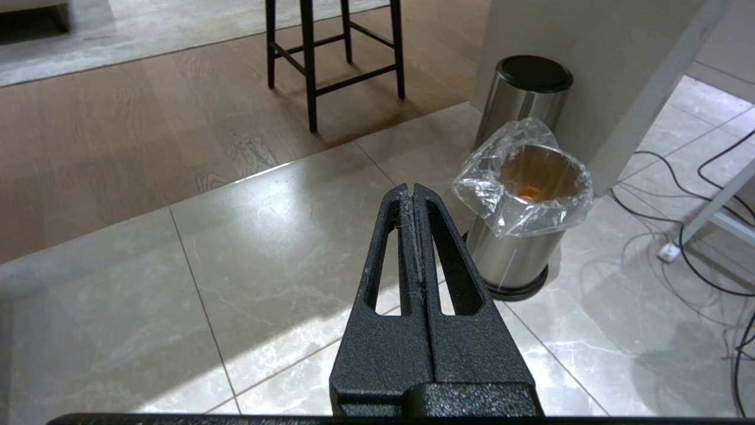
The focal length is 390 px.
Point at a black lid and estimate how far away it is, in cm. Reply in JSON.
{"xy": [535, 74], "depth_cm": 104.9}
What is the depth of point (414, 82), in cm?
168.5
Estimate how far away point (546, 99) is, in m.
1.008
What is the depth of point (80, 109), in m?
1.494
